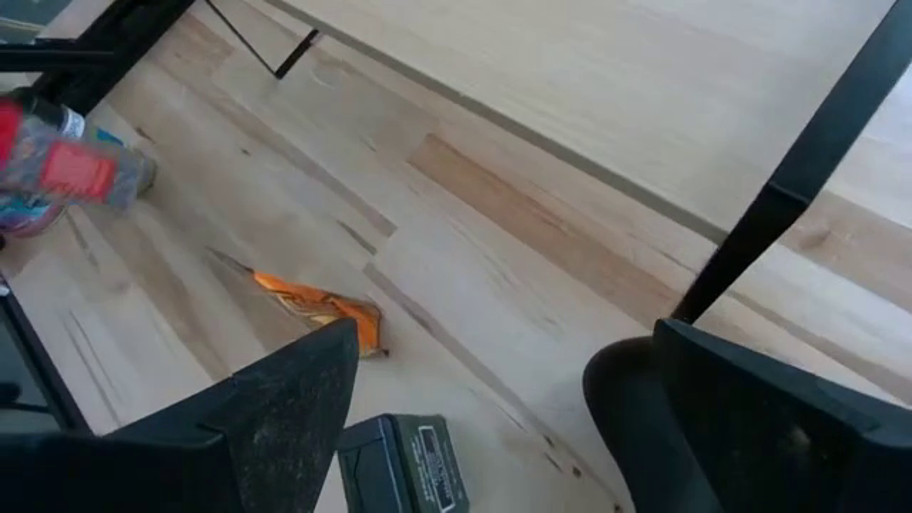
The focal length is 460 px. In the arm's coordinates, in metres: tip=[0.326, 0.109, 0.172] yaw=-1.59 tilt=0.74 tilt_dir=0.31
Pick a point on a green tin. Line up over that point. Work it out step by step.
Green tin: pixel (406, 459)
Spot straight below the gripper: (570, 386)
Offset right in the image ≈ -0.071 m
Offset up in the image ≈ -0.036 m
Image right, in the arm's axes = (cos(yaw), sin(yaw)) = (cos(-1.59), sin(-1.59)) = (-0.019, -1.000)
Image up, in the arm's axes = (-sin(yaw), cos(yaw)) = (1.000, -0.019)
Move = offset right × image right + offset up × image up = -0.071 × (-0.019, -1.000) + (-0.036) × (1.000, -0.019) = (-0.035, 0.072) m
New position = tip + move = (0.326, 0.109) + (-0.035, 0.072) = (0.291, 0.181) m
Distance to move = √((-0.035)² + 0.072²) = 0.080 m
Lined up before the move (within 0.02 m)? 0.080 ≥ 0.02, so no
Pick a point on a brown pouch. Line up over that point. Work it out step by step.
Brown pouch: pixel (317, 305)
Spot straight below the gripper: (570, 386)
Offset right in the image ≈ -0.137 m
Offset up in the image ≈ 0.044 m
Image right, in the arm's axes = (cos(yaw), sin(yaw)) = (cos(-1.59), sin(-1.59)) = (-0.019, -1.000)
Image up, in the arm's axes = (-sin(yaw), cos(yaw)) = (1.000, -0.019)
Move = offset right × image right + offset up × image up = -0.137 × (-0.019, -1.000) + 0.044 × (1.000, -0.019) = (0.047, 0.136) m
New position = tip + move = (0.326, 0.109) + (0.047, 0.136) = (0.373, 0.245) m
Distance to move = √(0.047² + 0.136²) = 0.144 m
Lined up before the move (within 0.02 m)? 0.144 ≥ 0.02, so no
